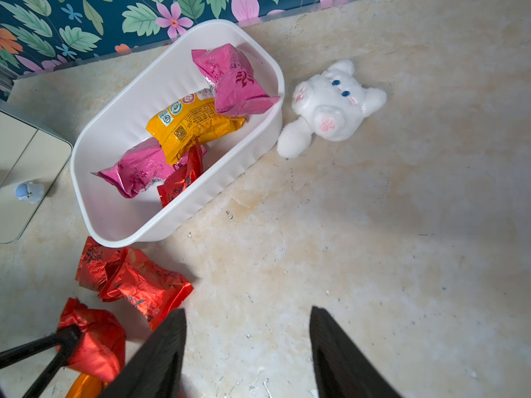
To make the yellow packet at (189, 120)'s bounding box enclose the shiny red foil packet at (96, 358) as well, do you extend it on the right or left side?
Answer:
left
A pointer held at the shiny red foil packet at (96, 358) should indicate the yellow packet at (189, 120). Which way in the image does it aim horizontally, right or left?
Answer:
right
